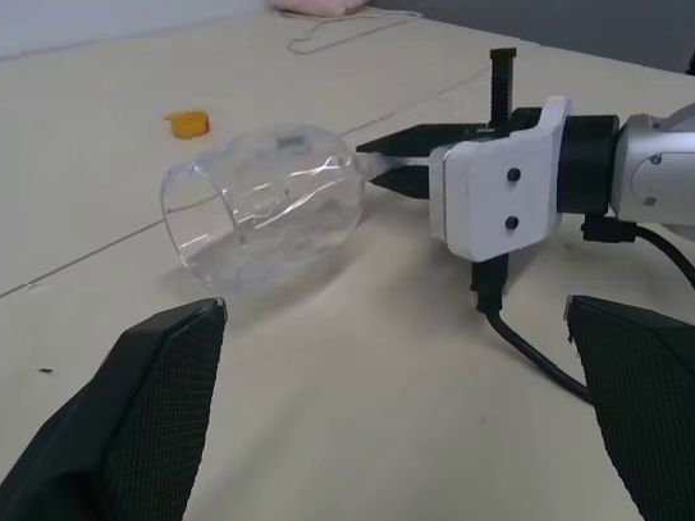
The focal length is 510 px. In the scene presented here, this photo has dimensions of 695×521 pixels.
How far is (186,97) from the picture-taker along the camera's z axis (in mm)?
504

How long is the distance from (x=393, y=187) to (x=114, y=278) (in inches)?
6.35

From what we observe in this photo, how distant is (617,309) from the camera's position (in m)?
0.089

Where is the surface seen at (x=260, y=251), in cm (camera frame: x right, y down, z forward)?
(-4.0, -0.4, 23.7)

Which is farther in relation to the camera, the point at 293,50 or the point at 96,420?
the point at 293,50

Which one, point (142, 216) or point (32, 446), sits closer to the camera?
point (32, 446)

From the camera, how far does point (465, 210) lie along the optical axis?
0.199m

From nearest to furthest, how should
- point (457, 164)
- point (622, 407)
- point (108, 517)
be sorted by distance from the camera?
1. point (108, 517)
2. point (622, 407)
3. point (457, 164)

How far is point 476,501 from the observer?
181 mm

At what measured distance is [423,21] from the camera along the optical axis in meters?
0.844

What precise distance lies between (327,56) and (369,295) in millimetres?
463

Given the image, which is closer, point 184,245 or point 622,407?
point 622,407

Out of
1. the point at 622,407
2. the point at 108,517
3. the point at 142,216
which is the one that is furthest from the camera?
the point at 142,216

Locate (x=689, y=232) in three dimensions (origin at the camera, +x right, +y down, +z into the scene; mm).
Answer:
(157, -13, 227)

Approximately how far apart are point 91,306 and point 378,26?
2.275ft

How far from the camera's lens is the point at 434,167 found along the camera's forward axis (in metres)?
0.205

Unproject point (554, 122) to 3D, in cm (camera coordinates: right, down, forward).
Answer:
(8.8, -5.9, 21.3)

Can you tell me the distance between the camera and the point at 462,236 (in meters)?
0.203

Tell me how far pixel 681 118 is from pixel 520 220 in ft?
0.271

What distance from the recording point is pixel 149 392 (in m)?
0.069

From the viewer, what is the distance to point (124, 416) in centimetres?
6.3

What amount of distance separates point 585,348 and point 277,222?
16.7 centimetres

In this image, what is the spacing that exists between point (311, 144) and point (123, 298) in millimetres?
125
